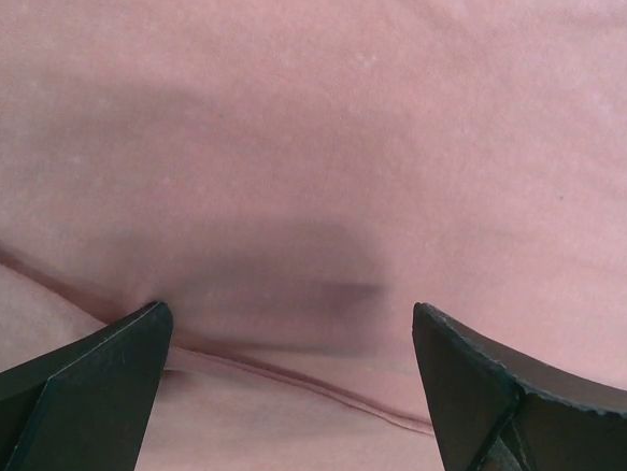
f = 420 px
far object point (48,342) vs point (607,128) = Point (607,128).
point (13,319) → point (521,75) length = 20.1 centimetres.
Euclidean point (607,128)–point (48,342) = 23.0 centimetres.
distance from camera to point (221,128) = 13.8 centimetres.
